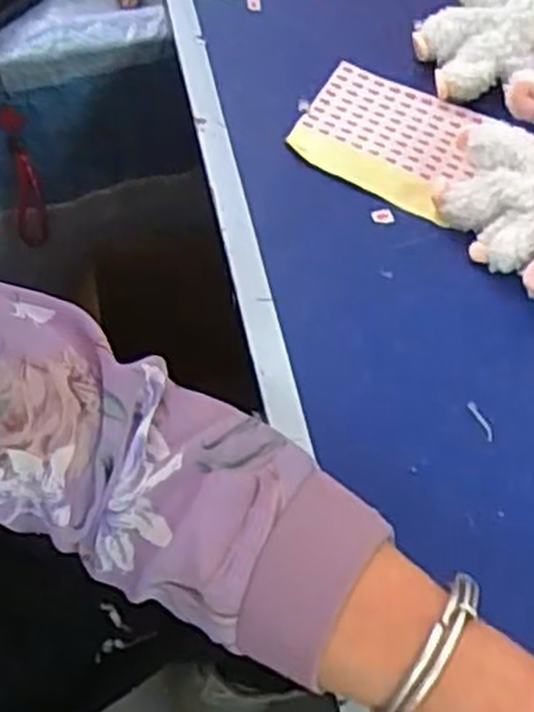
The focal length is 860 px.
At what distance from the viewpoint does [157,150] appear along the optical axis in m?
0.718

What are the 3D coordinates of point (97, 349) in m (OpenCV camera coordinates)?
(-0.076, -0.003, 0.386)

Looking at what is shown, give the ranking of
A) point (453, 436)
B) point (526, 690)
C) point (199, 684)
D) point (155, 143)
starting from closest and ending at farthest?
1. point (526, 690)
2. point (453, 436)
3. point (155, 143)
4. point (199, 684)

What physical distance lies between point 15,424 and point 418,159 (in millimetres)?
329

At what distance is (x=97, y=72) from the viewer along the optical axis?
0.636m

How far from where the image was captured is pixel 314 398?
468 mm

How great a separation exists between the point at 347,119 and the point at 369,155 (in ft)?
0.105

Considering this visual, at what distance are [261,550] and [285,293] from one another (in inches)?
7.04

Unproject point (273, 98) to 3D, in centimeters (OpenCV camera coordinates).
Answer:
(0.4, -17.1, 56.5)

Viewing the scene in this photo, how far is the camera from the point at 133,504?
37.8 centimetres

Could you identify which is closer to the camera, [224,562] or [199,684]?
[224,562]

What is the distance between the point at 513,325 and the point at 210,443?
0.675 ft

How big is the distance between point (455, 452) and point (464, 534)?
0.044 meters

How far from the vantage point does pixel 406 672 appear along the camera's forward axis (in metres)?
0.338

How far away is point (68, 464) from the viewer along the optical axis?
36.3cm

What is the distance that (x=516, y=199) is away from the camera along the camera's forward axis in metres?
0.497

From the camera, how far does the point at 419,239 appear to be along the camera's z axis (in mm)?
521

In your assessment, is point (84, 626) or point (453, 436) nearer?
point (453, 436)

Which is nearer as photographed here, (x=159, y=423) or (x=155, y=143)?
(x=159, y=423)

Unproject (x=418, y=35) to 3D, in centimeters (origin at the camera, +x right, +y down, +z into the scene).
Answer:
(10.4, -22.0, 57.8)

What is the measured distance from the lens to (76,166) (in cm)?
71.7

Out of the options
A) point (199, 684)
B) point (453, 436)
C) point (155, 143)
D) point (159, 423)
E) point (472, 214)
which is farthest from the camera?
point (199, 684)

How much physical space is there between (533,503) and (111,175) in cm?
46.3
